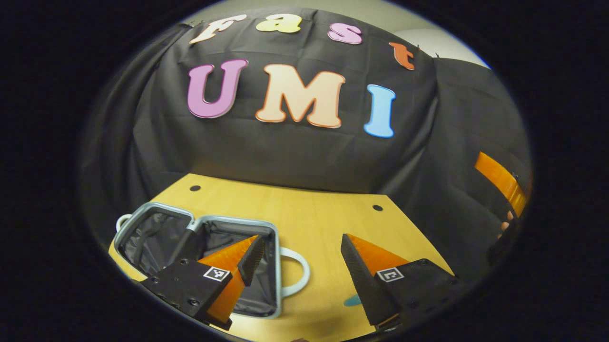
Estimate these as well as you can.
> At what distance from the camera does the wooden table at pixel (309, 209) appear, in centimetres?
55.4
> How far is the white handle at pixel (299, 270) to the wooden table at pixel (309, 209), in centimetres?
28.6
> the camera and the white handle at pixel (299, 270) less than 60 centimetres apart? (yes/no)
yes
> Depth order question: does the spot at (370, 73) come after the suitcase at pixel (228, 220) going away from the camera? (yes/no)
yes
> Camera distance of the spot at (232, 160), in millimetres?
610
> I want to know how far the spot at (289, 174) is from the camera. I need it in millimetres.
662
